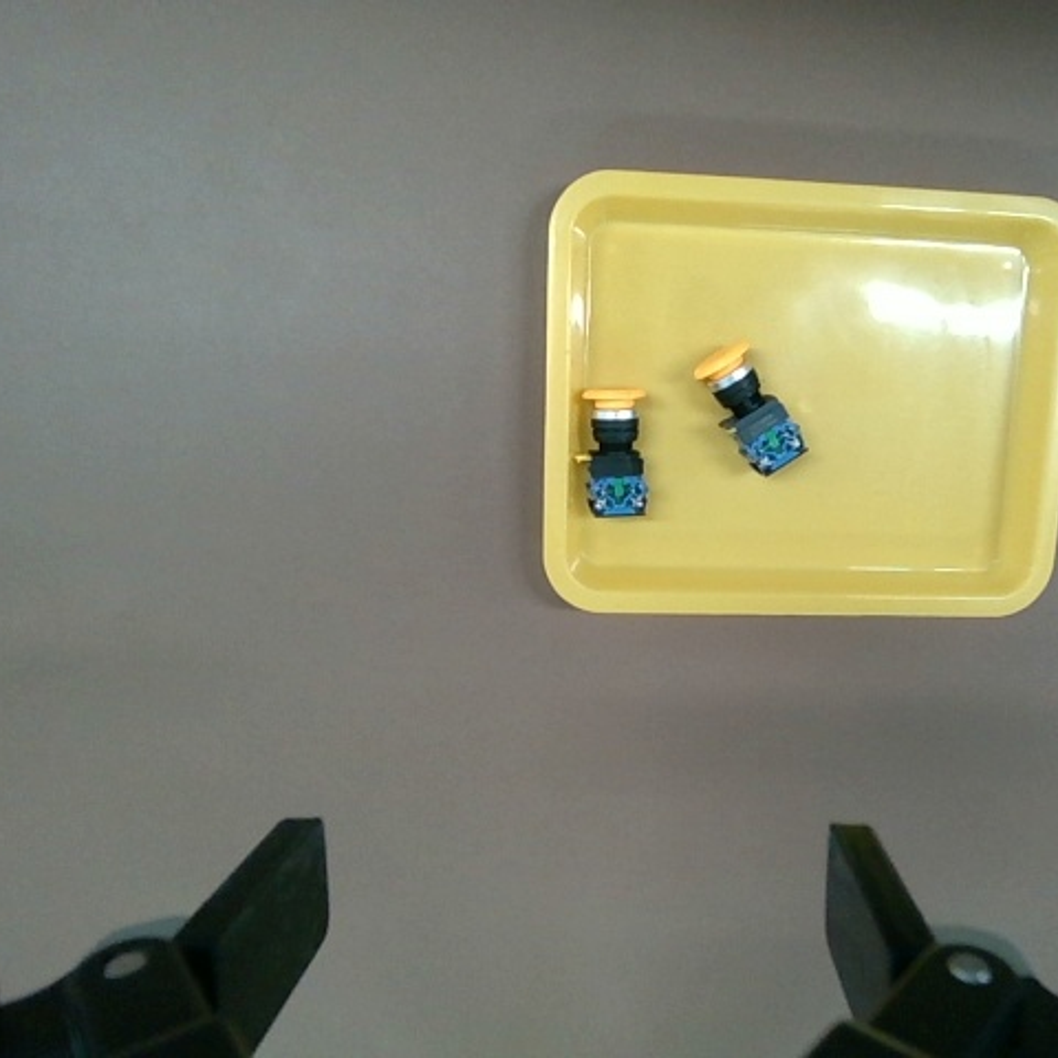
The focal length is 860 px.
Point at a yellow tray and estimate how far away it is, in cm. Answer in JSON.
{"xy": [907, 318], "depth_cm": 55.2}
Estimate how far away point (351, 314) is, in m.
0.521
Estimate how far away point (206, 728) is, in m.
0.556
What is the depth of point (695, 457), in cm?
55.5
